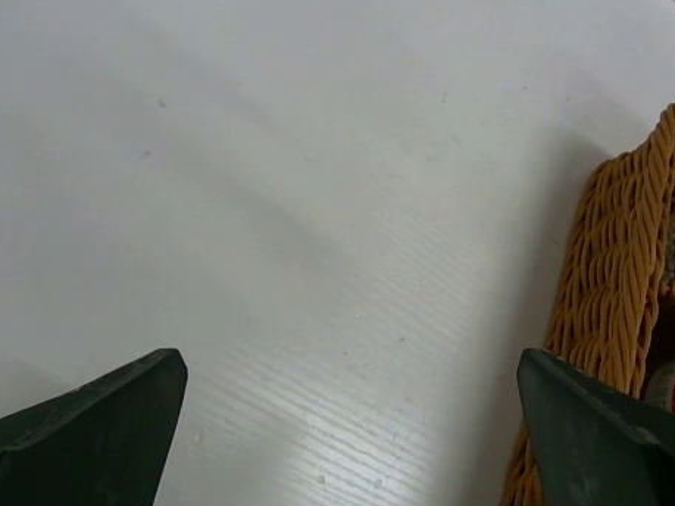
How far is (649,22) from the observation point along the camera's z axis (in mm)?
420

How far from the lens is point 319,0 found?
29.7cm

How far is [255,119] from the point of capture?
0.258m

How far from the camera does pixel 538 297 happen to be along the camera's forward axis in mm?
288

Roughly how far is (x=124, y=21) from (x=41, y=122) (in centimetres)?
5.9

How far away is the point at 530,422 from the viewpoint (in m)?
0.136

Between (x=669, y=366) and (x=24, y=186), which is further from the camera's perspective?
(x=669, y=366)

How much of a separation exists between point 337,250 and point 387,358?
51 mm

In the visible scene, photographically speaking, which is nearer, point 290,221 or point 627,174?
point 290,221

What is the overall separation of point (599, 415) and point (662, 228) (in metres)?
0.190

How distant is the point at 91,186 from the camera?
0.723 feet

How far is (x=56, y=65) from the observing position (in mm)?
232

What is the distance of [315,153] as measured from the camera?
0.264m

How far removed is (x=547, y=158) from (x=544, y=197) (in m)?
0.027

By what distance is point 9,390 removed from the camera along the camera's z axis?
0.612 ft

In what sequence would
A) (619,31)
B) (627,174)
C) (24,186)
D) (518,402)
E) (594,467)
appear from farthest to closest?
(619,31)
(627,174)
(518,402)
(24,186)
(594,467)

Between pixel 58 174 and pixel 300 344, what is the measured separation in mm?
110

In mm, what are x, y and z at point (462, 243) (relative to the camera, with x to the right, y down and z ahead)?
(62, -4, 280)

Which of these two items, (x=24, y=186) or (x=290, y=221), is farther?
(x=290, y=221)

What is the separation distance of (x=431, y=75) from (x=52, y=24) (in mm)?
178

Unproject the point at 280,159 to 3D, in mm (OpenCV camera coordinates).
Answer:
(-25, -40, 256)

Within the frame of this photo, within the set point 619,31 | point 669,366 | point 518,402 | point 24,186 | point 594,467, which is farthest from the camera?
point 619,31

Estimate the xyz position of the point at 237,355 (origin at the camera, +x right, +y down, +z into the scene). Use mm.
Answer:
(-38, 39, 219)
